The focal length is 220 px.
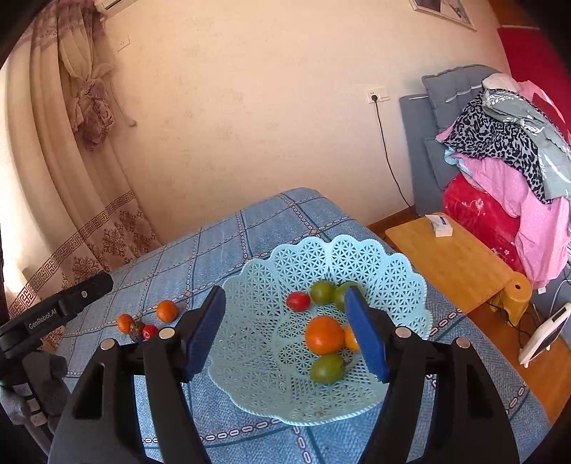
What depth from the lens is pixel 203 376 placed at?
21.3 cm

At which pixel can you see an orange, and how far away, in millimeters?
(324, 334), 180 millimeters

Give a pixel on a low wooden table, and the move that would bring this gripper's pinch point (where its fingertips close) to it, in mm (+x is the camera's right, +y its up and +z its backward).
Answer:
(453,264), offset (678, -86, -544)

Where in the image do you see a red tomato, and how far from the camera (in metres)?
[298, 301], 0.239 metres

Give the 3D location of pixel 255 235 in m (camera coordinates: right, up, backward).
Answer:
(-0.055, -0.004, -0.433)

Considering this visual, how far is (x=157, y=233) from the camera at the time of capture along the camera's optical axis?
3.890 ft

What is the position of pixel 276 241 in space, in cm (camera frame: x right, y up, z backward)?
(-1.3, -1.4, -39.4)

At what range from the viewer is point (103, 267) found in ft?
2.113

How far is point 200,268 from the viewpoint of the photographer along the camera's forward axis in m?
0.411

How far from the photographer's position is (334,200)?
131.7 cm

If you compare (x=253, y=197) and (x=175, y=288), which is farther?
(x=253, y=197)

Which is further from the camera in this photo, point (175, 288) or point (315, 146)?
point (315, 146)

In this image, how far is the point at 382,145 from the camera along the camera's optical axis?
3.970ft

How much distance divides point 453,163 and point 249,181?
3.973ft

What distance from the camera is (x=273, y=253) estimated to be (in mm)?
280

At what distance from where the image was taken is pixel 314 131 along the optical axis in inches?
43.75

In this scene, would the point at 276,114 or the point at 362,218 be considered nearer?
the point at 276,114

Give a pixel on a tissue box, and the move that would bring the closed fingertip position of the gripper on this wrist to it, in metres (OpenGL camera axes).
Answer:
[441,225], offset (0.729, 0.076, -0.693)

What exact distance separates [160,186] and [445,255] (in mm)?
1453

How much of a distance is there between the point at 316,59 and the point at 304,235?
3.661 ft

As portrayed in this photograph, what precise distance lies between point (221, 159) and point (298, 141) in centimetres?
42.6

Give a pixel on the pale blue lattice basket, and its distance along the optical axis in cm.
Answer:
(321, 250), 27.6 cm
